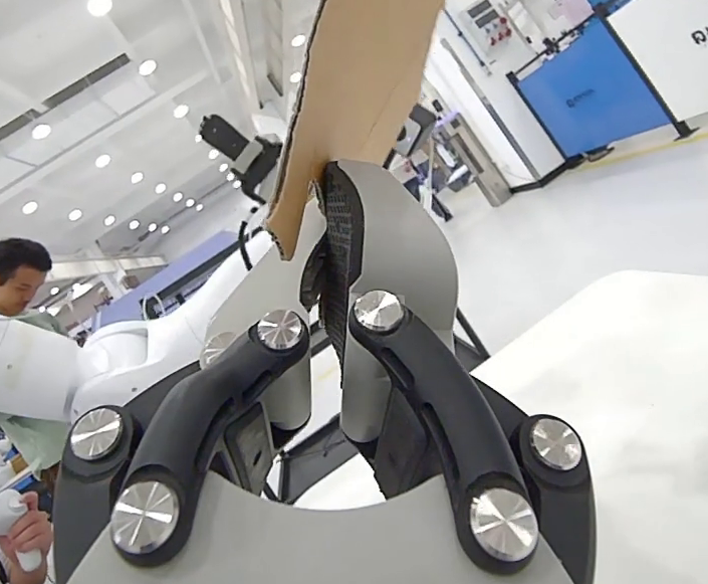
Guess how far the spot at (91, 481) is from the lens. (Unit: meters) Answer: It's about 0.073 m away.
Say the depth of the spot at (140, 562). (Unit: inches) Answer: It's about 2.4 in away.
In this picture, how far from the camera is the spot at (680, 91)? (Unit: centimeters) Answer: 302.7 cm from the camera.
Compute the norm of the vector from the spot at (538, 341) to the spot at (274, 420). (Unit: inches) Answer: Around 25.8 in.
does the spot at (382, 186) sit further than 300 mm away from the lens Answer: no
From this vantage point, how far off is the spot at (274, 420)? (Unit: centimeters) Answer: About 9.3 cm from the camera.
